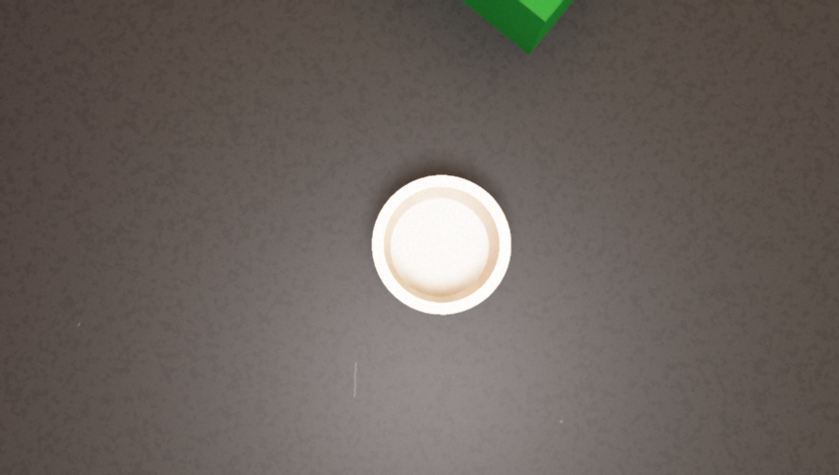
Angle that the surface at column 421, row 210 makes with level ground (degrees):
0 deg
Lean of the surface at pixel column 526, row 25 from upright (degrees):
0 deg
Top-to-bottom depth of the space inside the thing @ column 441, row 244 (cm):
2.8 cm
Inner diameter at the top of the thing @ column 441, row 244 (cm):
3.9 cm
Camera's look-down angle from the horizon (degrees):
87 deg
